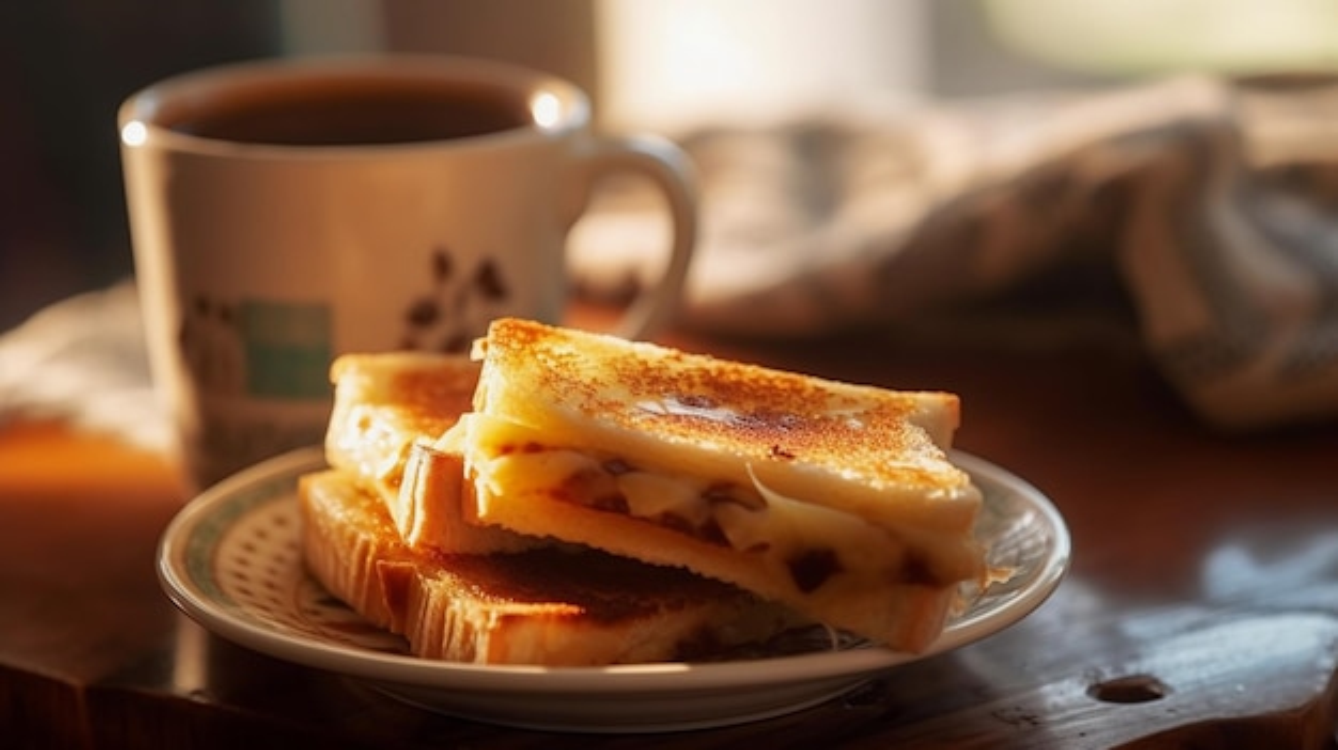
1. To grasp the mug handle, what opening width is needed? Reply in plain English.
About 2.8 centimeters.
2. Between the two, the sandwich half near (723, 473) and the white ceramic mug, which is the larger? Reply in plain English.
Larger one: the white ceramic mug.
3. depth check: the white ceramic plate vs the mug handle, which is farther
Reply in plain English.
The mug handle is further away.
